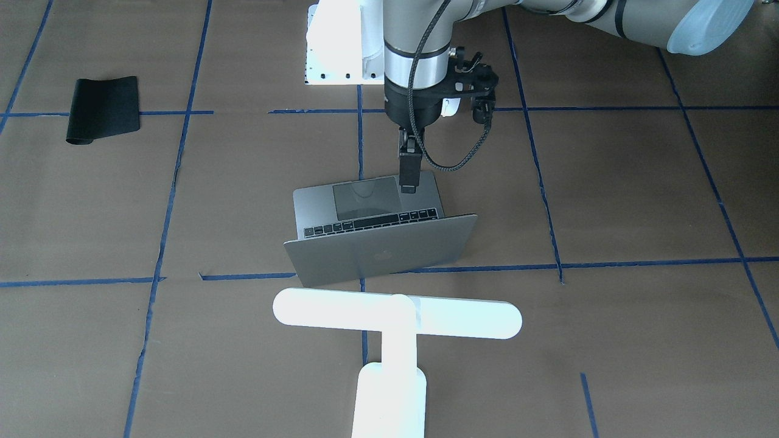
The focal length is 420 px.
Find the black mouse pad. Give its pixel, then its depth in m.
(106, 107), 0.970 m
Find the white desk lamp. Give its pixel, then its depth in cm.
(390, 393), 42.3 cm
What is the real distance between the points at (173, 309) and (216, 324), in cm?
8.9
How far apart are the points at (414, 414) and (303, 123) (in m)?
0.733
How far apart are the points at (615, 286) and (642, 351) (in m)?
0.129
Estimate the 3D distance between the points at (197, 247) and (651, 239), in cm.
94.2
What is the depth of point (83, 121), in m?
0.947
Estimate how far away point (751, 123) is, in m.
1.036
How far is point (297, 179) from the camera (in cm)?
91.7
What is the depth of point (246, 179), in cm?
91.4
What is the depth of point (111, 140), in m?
0.927
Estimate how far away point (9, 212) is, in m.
0.850
